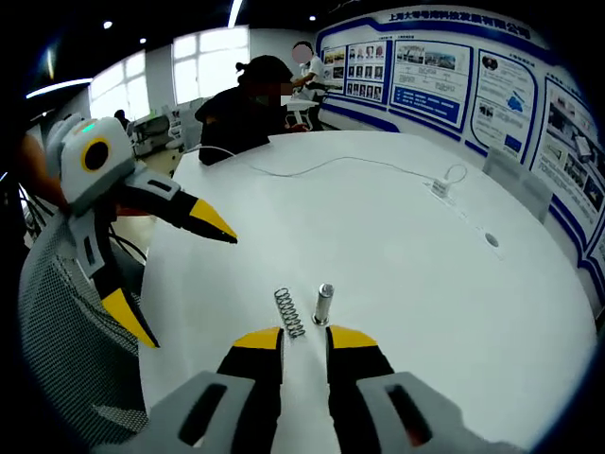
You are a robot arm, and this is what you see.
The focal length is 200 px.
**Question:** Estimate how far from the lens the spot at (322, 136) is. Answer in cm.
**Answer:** 66.1 cm

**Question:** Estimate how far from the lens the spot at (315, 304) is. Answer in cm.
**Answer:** 19.9 cm

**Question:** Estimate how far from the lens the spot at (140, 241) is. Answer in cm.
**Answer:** 129.8 cm

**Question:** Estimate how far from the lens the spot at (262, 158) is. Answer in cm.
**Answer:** 49.1 cm

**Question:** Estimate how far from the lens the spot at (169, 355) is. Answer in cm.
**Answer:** 13.9 cm

